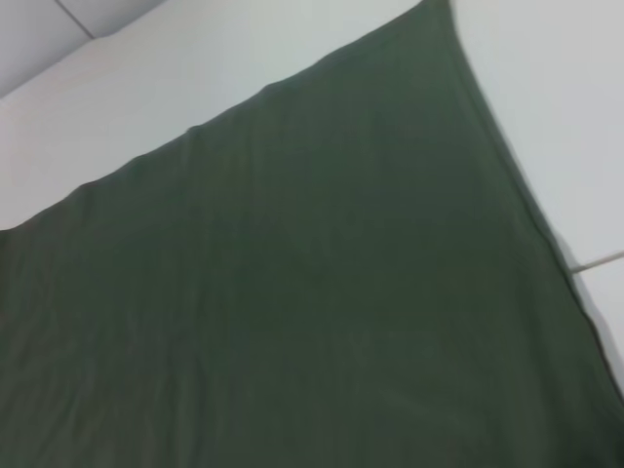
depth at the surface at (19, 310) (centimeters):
55
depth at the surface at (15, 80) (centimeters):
90
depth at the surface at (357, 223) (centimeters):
39
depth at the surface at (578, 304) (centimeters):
29
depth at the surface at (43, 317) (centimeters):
52
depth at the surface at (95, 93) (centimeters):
74
